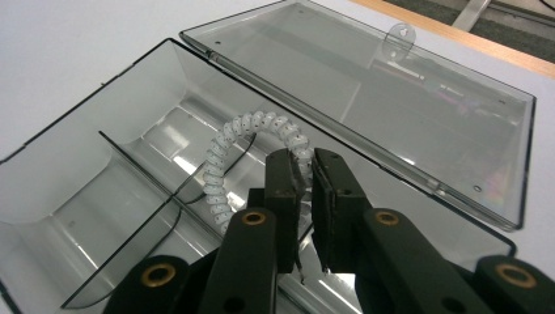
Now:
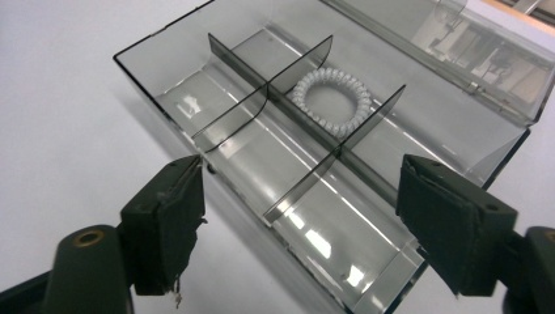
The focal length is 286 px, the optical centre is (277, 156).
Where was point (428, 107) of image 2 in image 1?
[386, 184]
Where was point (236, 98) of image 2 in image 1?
[148, 205]
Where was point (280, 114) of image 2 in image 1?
[201, 224]
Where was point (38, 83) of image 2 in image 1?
out of view
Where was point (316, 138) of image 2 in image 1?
hidden
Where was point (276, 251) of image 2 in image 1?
out of view
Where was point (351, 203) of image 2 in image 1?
out of view
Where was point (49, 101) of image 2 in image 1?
out of view
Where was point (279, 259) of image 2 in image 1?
out of view
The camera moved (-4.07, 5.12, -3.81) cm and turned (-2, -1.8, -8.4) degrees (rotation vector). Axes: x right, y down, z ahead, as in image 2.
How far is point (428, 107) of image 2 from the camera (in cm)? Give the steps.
Same point in image 1: (386, 184)
Lens distortion: small
Without the rotation = (386, 184) rotated by (2, 1.8, 8.4) degrees = (391, 191)
Disparity in y = 191 - 107 = 84 px
Pixels from centre = 191 - 156 = 35 px
Depth = (focal length × move down - pixels from centre × move ahead) / disparity = (286 × 5.12 - 35 × (-3.81)) / 84 = (1464.32 - (-133.35)) / 84 = 1597.67 / 84 = 19.0 cm
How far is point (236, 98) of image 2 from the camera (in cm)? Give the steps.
Same point in image 1: (148, 205)
Lens distortion: small
Without the rotation = (148, 205) rotated by (2, 1.8, 8.4) degrees = (154, 176)
Disparity in x = 154 - 236 = -82 px
Pixels from centre = 154 - 277 = -123 px
Depth = (focal length × move right - pixels from centre × move ahead) / disparity = (286 × (-4.07) - (-123) × (-3.81)) / (-82) = (-1164.02 - 468.63) / (-82) = -1632.65 / (-82) = 19.9 cm
